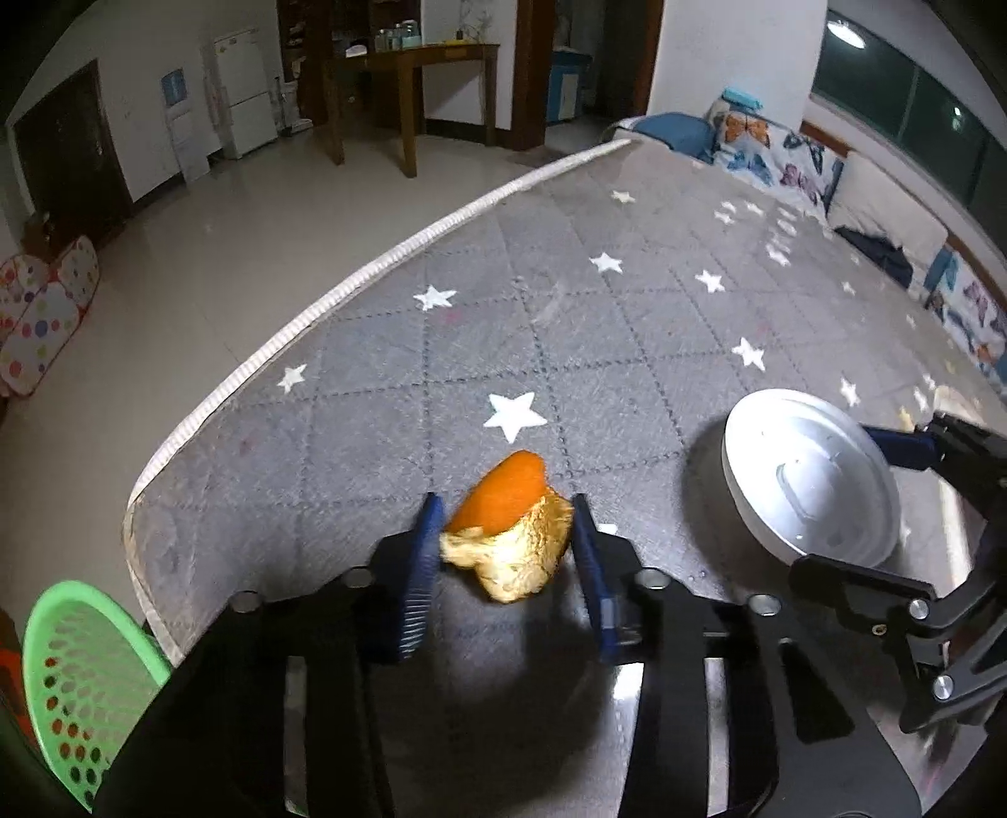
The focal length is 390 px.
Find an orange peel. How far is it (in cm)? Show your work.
Pixel: (510, 535)
Opposite edges: (469, 491), (560, 563)
Size in pixels = √((560 − 469)² + (563 − 491)²) = 116 px
True size ≈ 3.7 cm
Depth = focal length × true size / size in pixels = 390 × 3.7 / 116 = 12.4 cm
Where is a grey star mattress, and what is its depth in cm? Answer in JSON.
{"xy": [567, 328], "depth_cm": 20.0}
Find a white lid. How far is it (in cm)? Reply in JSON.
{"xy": [809, 479], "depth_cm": 13.0}
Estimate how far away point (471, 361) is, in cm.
18.4
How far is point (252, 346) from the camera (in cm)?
111.0
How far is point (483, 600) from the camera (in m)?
0.122
